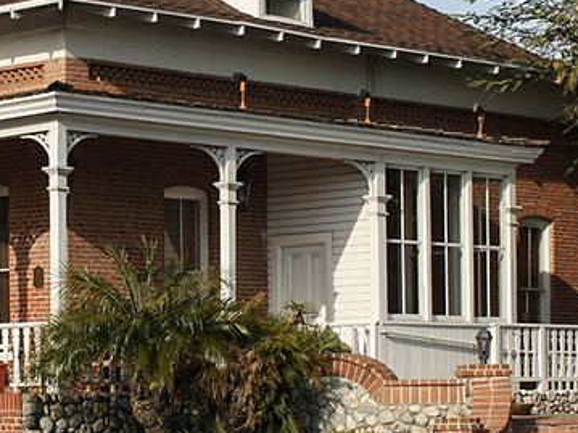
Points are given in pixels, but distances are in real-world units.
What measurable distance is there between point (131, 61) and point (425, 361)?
587cm

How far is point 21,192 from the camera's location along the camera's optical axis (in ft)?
81.8

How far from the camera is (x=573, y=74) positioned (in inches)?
1046

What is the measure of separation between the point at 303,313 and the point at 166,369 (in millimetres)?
4495

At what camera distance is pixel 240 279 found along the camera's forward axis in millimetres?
26327

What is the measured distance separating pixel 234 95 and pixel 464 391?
24.3ft

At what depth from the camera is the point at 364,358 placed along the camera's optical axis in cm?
2151

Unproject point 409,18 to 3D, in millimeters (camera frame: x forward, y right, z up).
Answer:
(30878, 2079, 3423)

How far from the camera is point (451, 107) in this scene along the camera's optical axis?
29.6 m

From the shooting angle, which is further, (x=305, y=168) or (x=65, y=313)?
(x=305, y=168)

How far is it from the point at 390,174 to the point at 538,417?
5366 mm

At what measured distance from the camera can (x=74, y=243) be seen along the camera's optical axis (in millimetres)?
24089

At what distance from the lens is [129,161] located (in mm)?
25062

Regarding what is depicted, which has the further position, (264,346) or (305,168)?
(305,168)

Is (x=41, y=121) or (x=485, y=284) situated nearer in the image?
(x=41, y=121)

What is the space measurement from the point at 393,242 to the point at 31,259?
5.30m

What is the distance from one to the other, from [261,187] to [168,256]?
2.15 m

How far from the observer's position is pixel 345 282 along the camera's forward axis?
85.2 feet

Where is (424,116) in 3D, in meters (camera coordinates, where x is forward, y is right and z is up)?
(29.10, 2.18, 1.62)

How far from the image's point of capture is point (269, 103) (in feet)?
87.8

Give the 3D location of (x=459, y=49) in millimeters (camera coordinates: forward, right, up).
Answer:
(29911, 2834, 2796)
